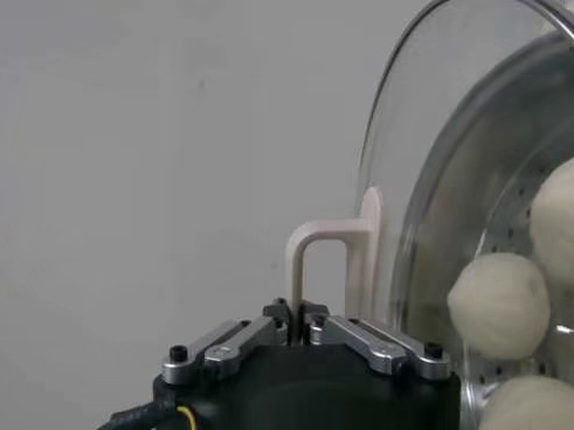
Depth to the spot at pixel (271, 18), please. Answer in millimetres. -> 503 millimetres
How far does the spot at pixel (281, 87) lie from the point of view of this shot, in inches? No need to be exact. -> 20 inches
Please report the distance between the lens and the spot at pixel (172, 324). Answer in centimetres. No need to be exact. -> 54 centimetres
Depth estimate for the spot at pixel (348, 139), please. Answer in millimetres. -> 521 millimetres
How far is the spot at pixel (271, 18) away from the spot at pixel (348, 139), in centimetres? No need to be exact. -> 19 centimetres
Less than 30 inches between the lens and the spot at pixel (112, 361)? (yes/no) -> yes
